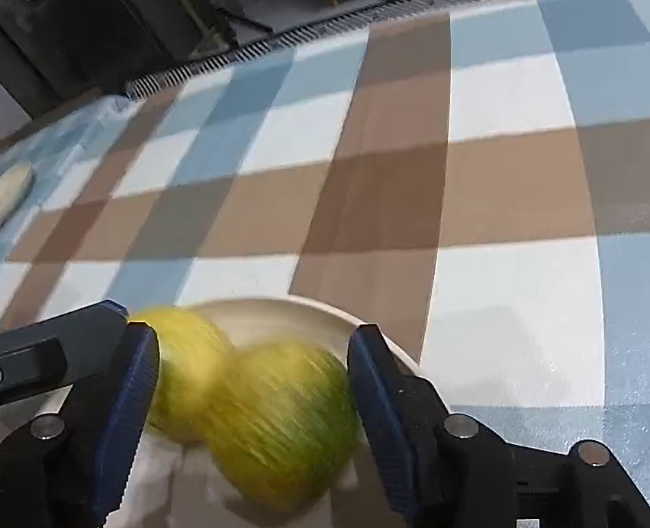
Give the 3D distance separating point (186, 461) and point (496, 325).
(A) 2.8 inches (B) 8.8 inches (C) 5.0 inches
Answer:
(C)
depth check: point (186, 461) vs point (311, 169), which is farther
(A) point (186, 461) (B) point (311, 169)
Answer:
(B)
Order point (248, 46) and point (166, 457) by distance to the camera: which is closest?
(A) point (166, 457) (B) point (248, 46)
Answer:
(A)
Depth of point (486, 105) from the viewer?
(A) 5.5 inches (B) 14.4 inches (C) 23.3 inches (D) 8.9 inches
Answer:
(D)
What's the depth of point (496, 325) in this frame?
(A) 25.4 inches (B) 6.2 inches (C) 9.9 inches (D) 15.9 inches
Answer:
(B)
